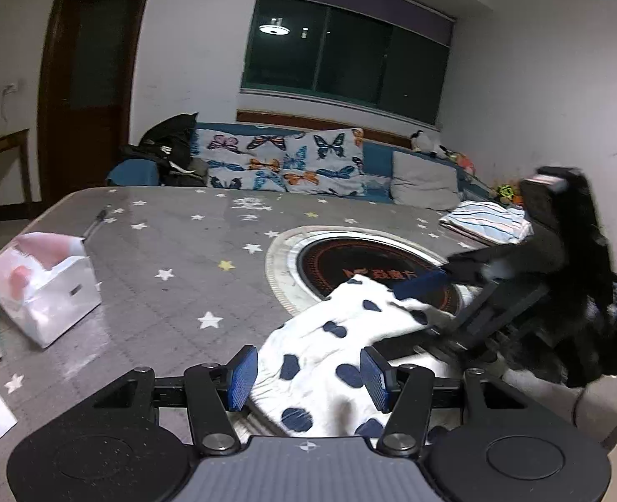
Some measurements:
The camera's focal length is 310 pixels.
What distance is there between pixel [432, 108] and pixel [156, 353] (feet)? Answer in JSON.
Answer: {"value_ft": 11.6}
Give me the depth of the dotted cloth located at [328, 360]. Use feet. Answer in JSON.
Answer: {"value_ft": 0.7}
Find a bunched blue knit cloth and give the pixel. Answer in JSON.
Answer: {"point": null}
